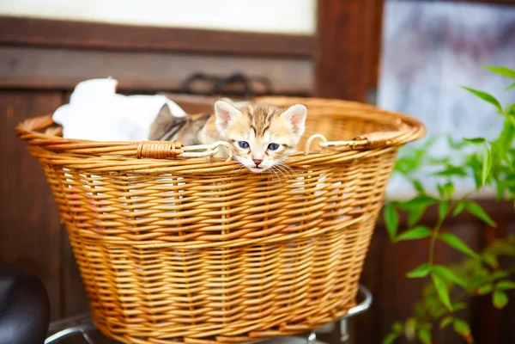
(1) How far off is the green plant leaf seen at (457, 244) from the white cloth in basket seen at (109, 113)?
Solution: ~40.1 cm.
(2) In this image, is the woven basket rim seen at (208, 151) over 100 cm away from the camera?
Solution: Nope.
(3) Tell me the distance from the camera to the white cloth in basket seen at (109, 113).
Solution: ~76.5 cm.
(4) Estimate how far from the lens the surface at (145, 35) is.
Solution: ~99.0 cm.
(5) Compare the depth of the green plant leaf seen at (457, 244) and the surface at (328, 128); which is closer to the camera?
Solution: The green plant leaf seen at (457, 244).
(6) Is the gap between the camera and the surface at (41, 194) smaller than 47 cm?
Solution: Nope.
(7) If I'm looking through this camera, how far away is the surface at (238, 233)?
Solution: ~65.4 cm.
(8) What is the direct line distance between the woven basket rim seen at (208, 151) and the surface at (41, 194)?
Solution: ~42.7 cm.
